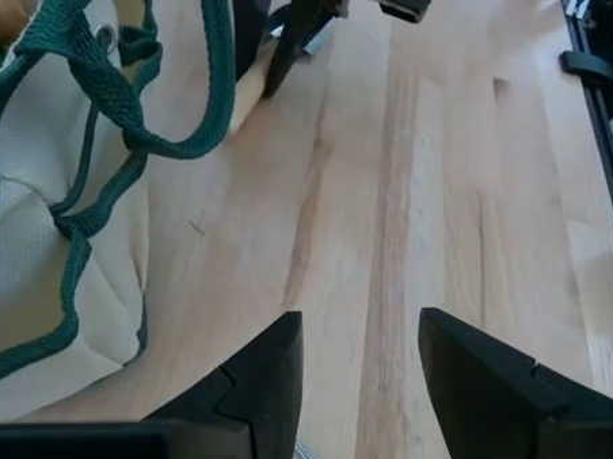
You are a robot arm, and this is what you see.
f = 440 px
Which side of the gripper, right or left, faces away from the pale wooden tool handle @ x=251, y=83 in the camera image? Right
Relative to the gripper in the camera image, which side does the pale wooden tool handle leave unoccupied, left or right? Right
